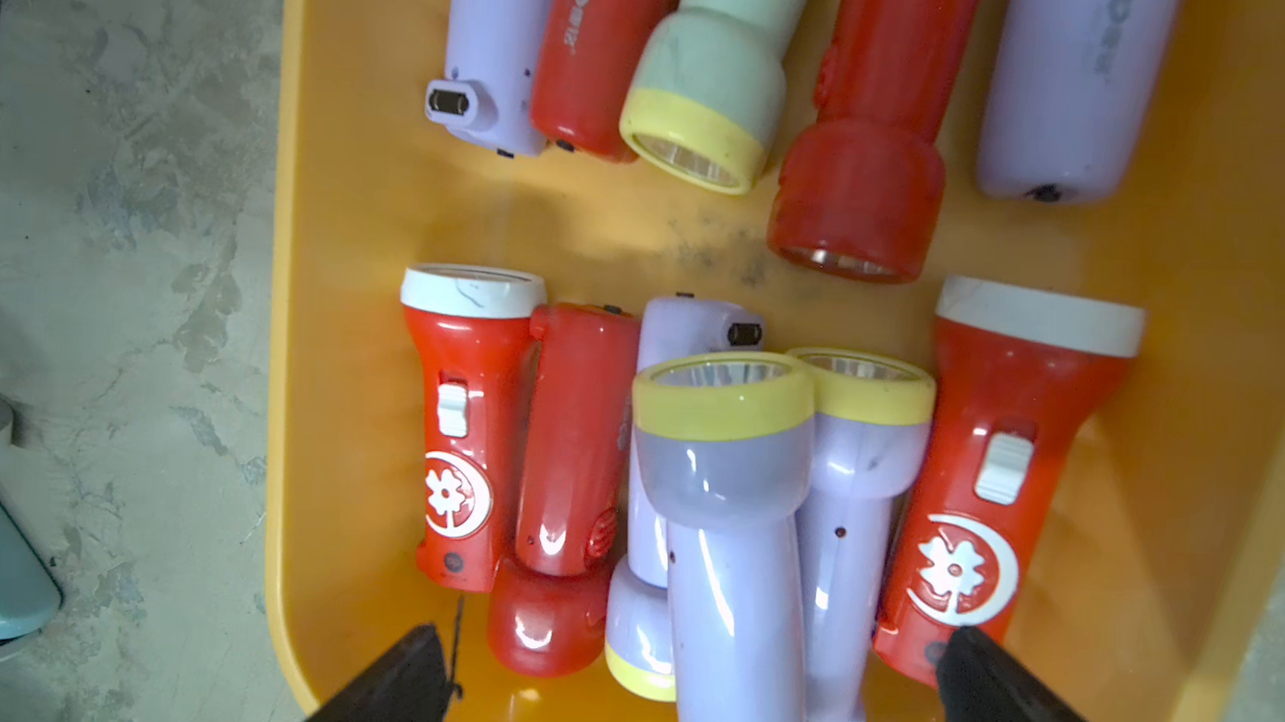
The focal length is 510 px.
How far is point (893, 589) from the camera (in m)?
0.165
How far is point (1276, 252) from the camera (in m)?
0.102
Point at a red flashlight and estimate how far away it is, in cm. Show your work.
Pixel: (853, 217)
Edges: (818, 78), (947, 105)
Size in the image = sqrt((947 - 818)^2 + (105 - 78)^2) = 132 px
Actual size: about 3.6 cm
Depth = focal length * actual size / size in the image = 510 * 3.6 / 132 = 13.9 cm
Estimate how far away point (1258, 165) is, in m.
0.109
